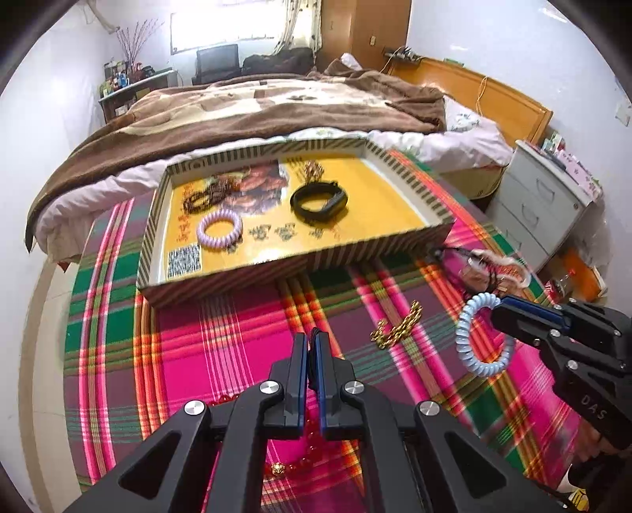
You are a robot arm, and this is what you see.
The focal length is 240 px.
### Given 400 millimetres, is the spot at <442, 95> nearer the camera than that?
no

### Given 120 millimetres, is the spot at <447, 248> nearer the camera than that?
no

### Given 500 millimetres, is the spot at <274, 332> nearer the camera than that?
yes

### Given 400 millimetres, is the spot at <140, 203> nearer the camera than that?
yes

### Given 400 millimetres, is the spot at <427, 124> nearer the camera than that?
no

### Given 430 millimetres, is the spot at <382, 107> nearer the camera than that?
no

